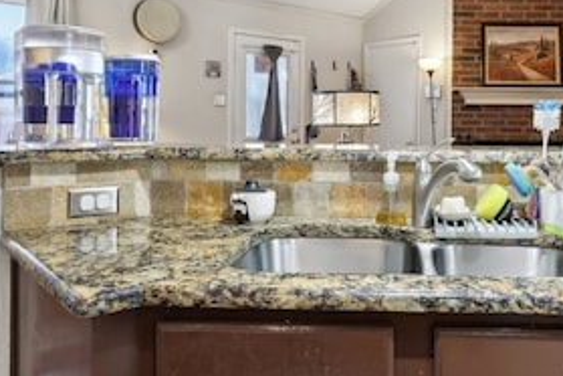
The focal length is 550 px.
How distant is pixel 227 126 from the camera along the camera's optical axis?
5.38 m

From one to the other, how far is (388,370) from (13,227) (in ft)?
3.17

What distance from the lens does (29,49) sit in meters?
1.61

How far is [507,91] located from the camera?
4.91 m

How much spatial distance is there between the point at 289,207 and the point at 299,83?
4.47 m

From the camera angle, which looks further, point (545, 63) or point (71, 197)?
point (545, 63)

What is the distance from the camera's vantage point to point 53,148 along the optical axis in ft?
4.75

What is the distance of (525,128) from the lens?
492 cm

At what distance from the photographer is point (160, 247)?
1.23 m

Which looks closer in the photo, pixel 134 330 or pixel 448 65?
pixel 134 330

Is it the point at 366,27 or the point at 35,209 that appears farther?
the point at 366,27

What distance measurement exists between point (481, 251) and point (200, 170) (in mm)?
772

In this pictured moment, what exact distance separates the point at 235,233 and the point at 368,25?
17.2 feet

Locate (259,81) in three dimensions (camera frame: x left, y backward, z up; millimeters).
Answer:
(193, -5642, 1089)

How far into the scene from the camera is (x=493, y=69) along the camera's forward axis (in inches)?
196

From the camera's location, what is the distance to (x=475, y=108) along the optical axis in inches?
200

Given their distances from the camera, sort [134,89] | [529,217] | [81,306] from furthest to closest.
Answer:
[134,89]
[529,217]
[81,306]

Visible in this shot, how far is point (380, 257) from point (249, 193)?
368 mm

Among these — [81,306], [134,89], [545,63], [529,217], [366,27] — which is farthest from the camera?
[366,27]

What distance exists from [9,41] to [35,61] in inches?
131

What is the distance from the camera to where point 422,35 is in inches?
213

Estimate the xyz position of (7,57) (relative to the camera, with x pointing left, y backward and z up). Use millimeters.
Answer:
(2027, -4537, 1015)

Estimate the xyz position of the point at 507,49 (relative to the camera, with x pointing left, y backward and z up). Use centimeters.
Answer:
(-217, -493, 132)
